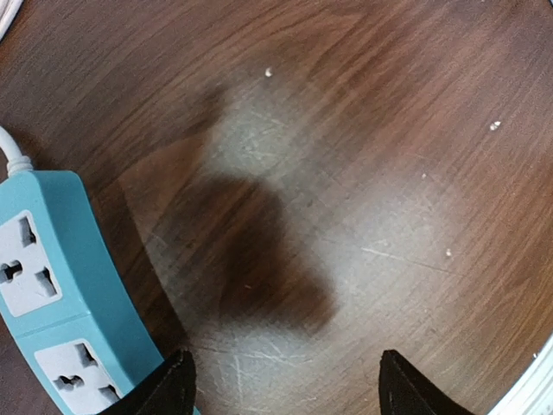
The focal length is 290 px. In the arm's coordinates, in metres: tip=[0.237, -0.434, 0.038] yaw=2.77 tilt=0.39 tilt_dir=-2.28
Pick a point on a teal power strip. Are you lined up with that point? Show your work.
Teal power strip: at (54, 298)
Going straight down, the gripper lands at: (278, 332)
Gap right in the image ≈ -0.083 m
Gap up in the image ≈ 0.023 m
Image right, in the arm's axes = (cos(yaw), sin(yaw)) = (cos(2.77), sin(2.77)) = (-0.932, 0.363)
Image up, in the arm's axes = (-sin(yaw), cos(yaw)) = (-0.363, -0.932)
Move = gap right · image right + gap up · image up = -0.083 · (-0.932, 0.363) + 0.023 · (-0.363, -0.932) = (0.069, -0.052) m
Goal = tip + move = (0.237, -0.434) + (0.069, -0.052) = (0.306, -0.486) m
Distance to move = √(0.069² + (-0.052)²) = 0.086 m
Lined up (within 0.02 m)? 0.086 ≥ 0.02, so no
